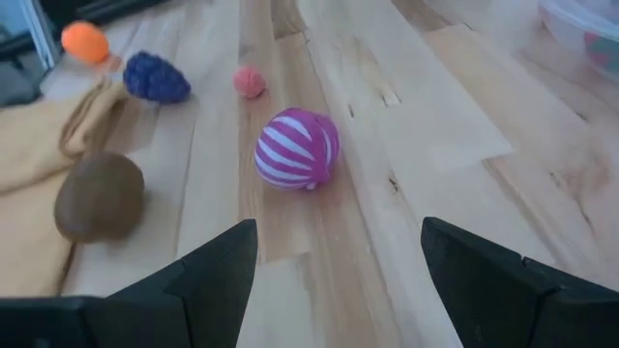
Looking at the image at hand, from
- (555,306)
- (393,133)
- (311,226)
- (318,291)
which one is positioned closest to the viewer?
(555,306)

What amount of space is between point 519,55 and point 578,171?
11.0cm

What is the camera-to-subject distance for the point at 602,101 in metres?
0.188

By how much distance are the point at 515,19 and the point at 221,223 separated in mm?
286

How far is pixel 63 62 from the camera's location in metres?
0.503

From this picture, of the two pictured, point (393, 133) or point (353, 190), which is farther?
point (393, 133)

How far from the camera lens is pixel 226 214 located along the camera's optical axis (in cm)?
21.3

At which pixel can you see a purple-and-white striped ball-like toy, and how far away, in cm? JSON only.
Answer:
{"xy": [296, 148], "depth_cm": 17.5}

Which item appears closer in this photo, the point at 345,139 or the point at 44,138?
the point at 345,139

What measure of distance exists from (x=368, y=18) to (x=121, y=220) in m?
0.293

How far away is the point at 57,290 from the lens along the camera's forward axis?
0.206 m

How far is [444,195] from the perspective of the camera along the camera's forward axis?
17.8 centimetres

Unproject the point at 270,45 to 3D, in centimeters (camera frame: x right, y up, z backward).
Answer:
(-4.4, 14.4, -34.6)

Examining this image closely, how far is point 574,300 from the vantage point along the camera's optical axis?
5.3cm

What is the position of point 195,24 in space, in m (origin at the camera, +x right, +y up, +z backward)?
(-0.165, 0.218, -0.450)

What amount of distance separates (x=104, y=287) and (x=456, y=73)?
0.289 metres

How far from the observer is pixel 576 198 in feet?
0.517

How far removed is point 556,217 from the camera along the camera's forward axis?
15.4 centimetres
